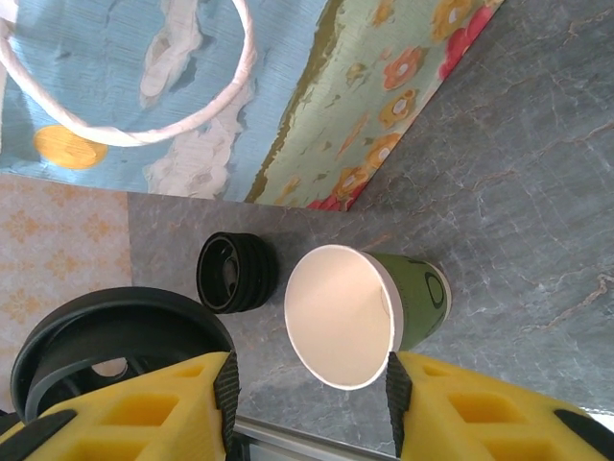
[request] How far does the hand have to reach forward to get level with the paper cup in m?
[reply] 0.179 meters.
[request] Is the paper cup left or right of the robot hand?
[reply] Right.
